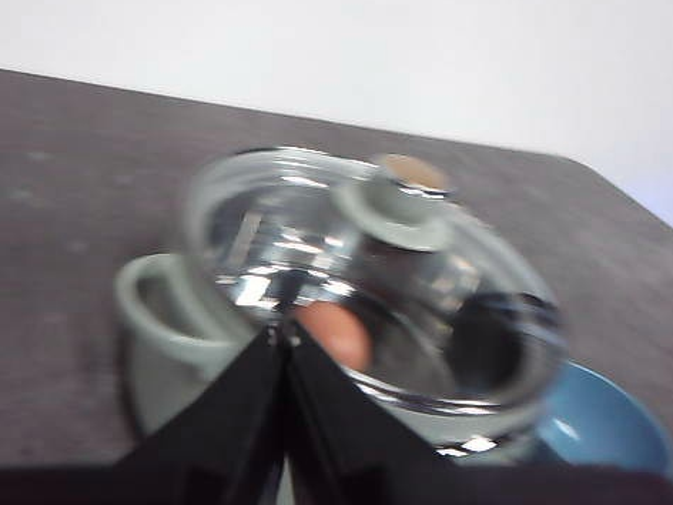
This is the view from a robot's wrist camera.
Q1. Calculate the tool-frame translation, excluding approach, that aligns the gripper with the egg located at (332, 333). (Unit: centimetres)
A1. It's 3.2 centimetres to the right and 14.9 centimetres down in the gripper's frame.

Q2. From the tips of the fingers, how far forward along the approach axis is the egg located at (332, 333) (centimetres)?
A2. 24.9 centimetres or so.

